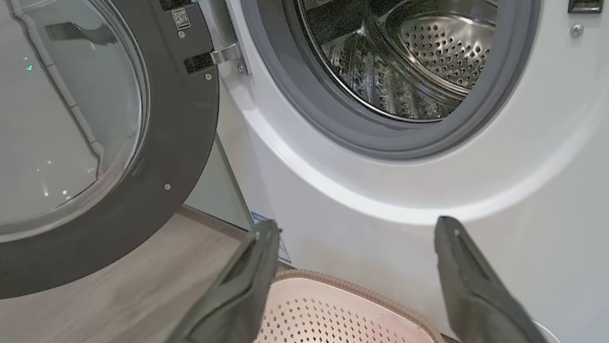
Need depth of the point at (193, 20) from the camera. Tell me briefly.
It's roughly 475 mm from the lens.
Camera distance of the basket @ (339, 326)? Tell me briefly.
About 562 mm from the camera.
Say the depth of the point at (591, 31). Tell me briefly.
Somewhere near 248 mm.
